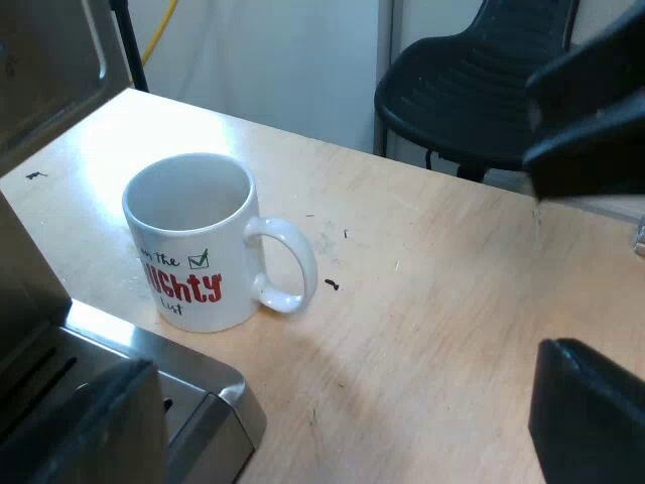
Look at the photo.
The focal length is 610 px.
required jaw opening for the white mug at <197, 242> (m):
0.092
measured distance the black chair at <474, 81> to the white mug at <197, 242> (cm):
74.5
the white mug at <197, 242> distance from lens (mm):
353
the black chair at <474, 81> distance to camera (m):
0.976
